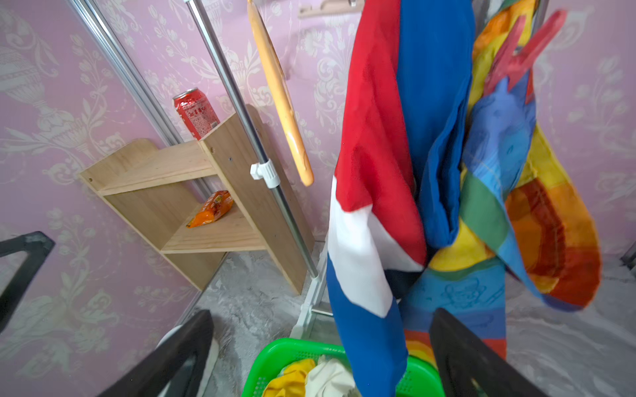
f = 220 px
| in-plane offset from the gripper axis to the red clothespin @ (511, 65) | right 0.130m / up 0.094m |
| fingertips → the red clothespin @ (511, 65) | 0.195m |
